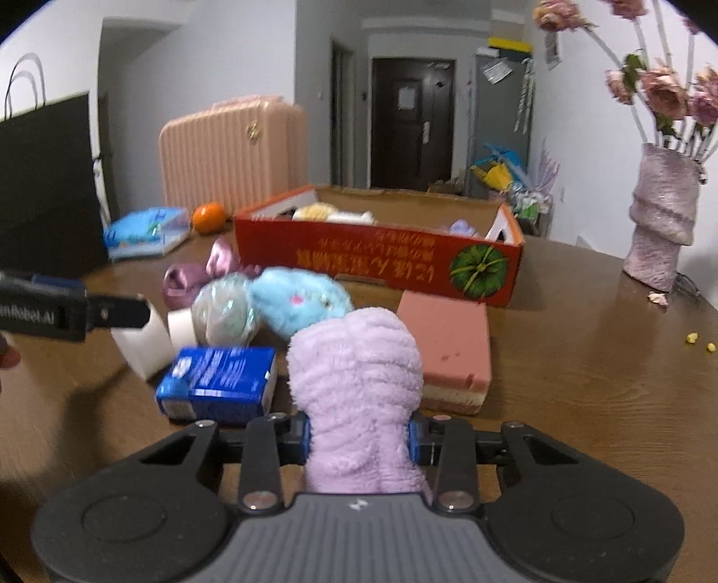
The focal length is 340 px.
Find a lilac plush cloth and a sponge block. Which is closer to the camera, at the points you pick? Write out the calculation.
Lilac plush cloth: pixel (357, 372), depth ≈ 10.9 cm
Sponge block: pixel (449, 354), depth ≈ 20.6 cm
Depths: 10.9 < 20.6
Closer to the camera: lilac plush cloth
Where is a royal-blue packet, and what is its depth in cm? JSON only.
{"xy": [220, 381], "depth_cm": 19.1}
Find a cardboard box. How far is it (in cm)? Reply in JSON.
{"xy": [382, 260], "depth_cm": 33.8}
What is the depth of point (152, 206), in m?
3.21
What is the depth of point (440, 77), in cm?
352.4
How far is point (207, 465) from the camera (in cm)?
7.1
